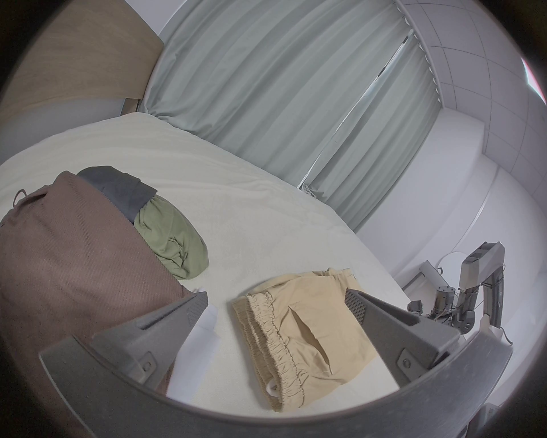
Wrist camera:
Query: Would you say pixel x=193, y=263 sits under 20 inches away from the camera? Return a boolean.
Result: True
Query: Please tell me the depth of pixel x=282, y=163 as seen from the camera. (Unit: inches) No need to be exact. Write numbers in words.
Result: Forty-eight inches
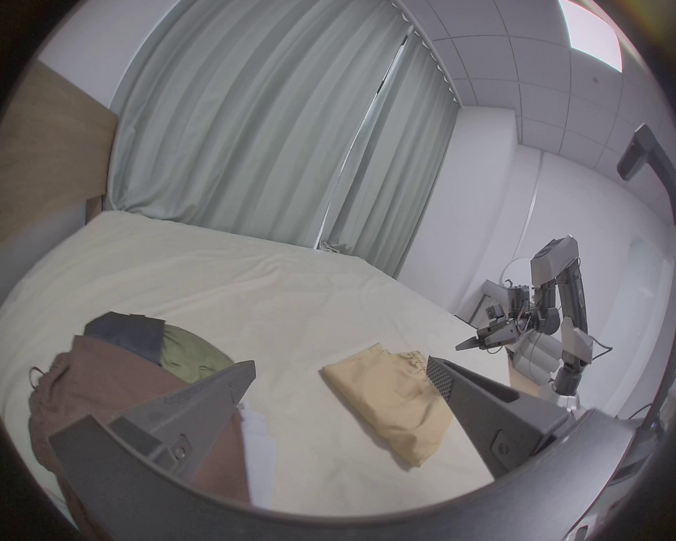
Query: Would you say pixel x=293, y=222 sits under 23 inches away from the camera? Return a boolean.
Result: False
Query: Please tell me the depth of pixel x=319, y=288 as seen from the camera. (Unit: inches) No need to be exact. Write numbers in words.
Result: Twenty-nine inches
